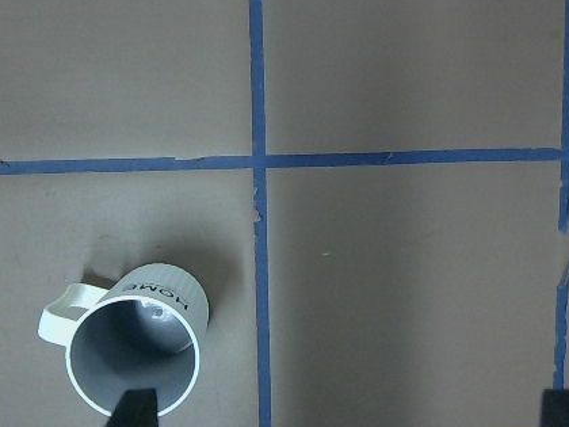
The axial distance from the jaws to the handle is 24.7 centimeters.
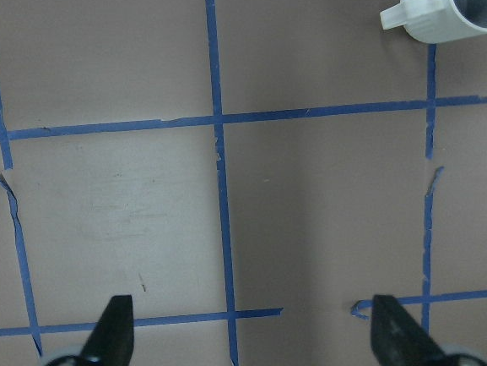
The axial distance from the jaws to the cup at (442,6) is 20.1 centimeters.
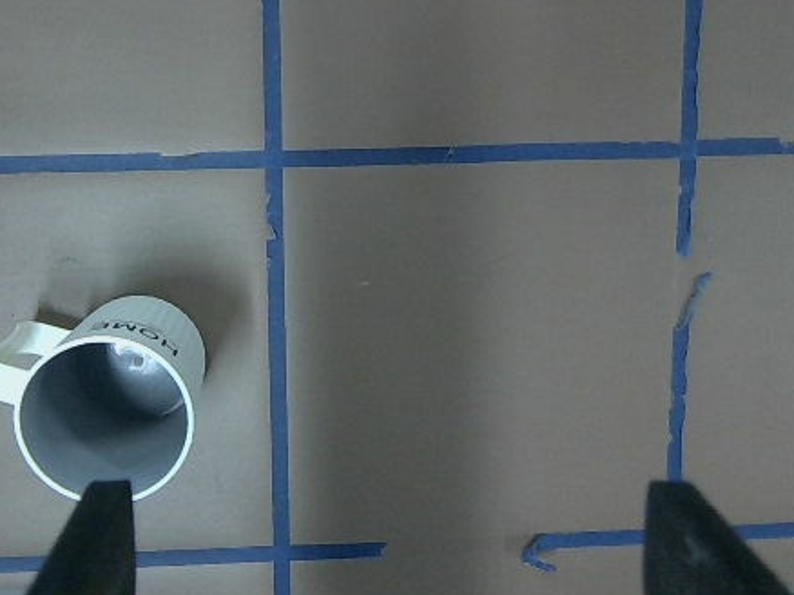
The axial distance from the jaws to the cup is 31.9 centimeters.
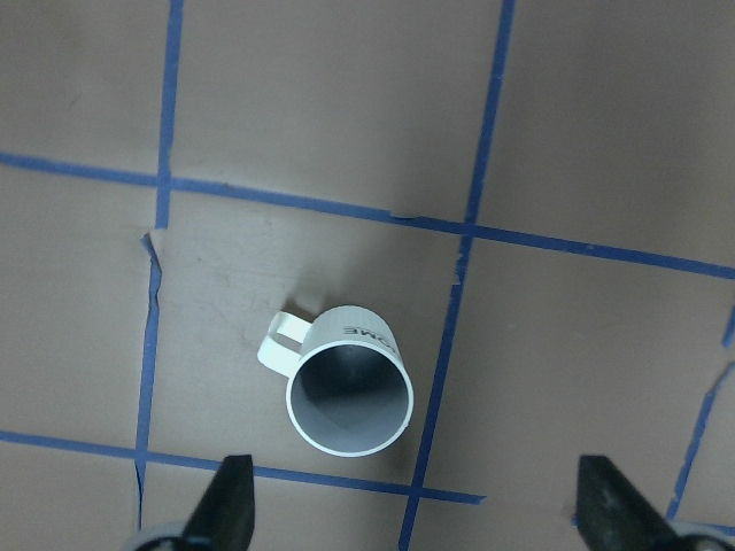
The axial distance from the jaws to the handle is 22.1 centimeters.
